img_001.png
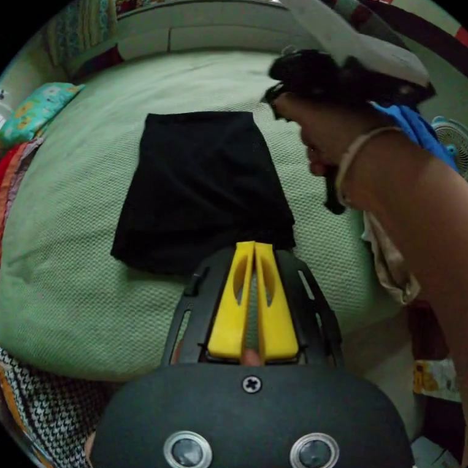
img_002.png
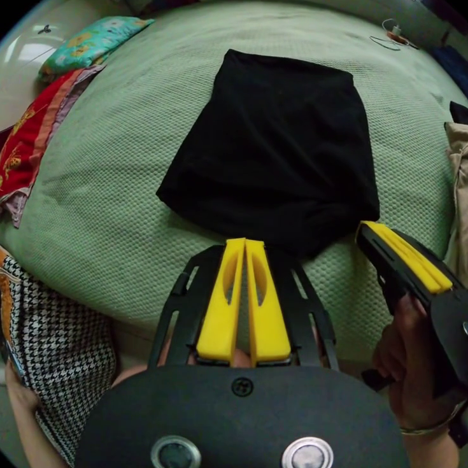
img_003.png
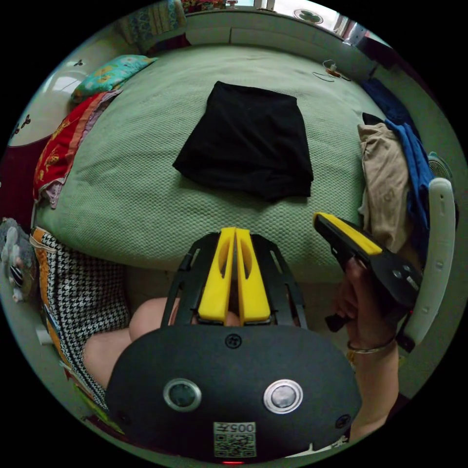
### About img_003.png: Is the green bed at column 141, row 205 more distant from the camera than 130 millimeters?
yes

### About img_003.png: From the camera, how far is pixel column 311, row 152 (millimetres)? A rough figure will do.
about 276 millimeters

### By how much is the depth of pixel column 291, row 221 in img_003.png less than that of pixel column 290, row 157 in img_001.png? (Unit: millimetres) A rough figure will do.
73 millimeters

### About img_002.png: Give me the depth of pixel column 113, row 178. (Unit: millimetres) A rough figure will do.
about 286 millimeters

